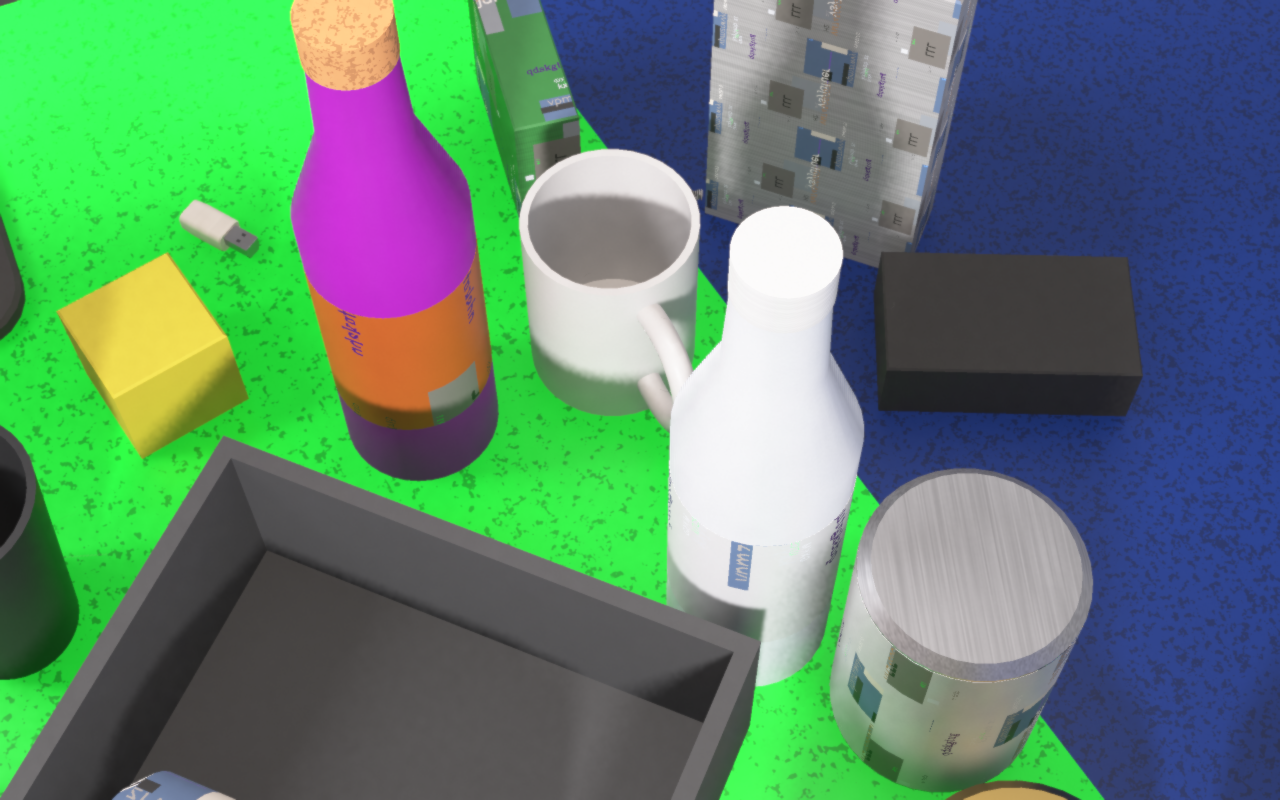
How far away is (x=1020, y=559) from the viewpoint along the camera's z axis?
589 millimetres

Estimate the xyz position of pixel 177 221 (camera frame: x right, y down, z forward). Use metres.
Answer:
(-0.195, -0.075, 0.793)

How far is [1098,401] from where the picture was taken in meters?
0.734

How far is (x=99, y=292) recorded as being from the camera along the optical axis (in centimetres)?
71.8

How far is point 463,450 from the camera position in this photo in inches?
28.39

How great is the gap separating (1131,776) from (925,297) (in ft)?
0.645

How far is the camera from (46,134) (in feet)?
2.682

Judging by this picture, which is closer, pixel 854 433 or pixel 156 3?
pixel 854 433

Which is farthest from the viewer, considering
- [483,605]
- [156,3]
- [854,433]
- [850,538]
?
[156,3]

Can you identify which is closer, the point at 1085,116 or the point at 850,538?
the point at 850,538

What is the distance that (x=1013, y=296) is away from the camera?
73.5 centimetres

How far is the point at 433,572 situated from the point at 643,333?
118 millimetres

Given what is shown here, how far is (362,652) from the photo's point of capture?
68.9cm

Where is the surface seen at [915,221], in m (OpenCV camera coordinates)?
(0.109, -0.071, 0.745)

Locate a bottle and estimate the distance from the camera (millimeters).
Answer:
[766, 449], 551 millimeters

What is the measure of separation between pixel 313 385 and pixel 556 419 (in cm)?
9.9

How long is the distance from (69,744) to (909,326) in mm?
343

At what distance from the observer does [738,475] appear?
1.837 feet

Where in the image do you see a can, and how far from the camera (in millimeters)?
(956, 627), 578 millimeters
